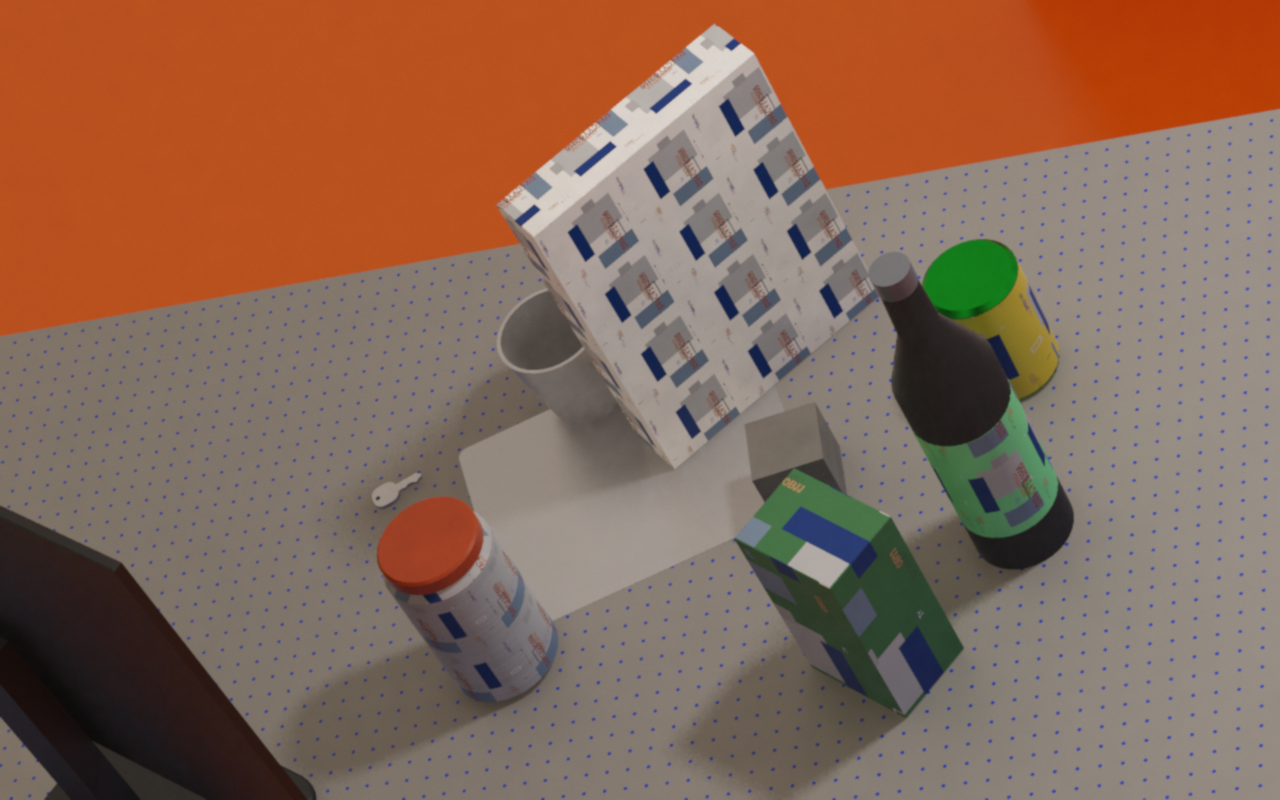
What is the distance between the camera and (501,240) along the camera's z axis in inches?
192.13

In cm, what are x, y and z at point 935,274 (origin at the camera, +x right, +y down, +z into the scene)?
(21.6, -9.2, 321.7)

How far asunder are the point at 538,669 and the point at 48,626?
42.0cm

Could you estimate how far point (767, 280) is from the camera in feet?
10.825

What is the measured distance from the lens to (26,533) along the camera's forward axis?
9.279 feet

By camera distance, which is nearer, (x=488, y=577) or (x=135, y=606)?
(x=135, y=606)

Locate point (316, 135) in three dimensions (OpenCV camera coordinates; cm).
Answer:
(-37.5, -30.7, 510.3)

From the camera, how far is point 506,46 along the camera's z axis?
5.074 m

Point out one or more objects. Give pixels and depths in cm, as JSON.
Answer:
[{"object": "bottle", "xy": [971, 426], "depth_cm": 304.2}, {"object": "block", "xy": [793, 449], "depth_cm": 323.7}]

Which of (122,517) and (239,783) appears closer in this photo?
(239,783)

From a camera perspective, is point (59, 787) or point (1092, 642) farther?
point (59, 787)

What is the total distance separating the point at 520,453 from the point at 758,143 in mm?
350

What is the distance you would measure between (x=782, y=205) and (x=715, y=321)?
101 mm

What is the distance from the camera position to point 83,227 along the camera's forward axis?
203.01 inches

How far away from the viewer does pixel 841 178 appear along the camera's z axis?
15.558ft

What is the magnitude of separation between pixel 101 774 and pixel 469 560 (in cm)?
31.6

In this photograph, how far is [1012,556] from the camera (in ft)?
10.339

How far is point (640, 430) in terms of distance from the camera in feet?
10.997
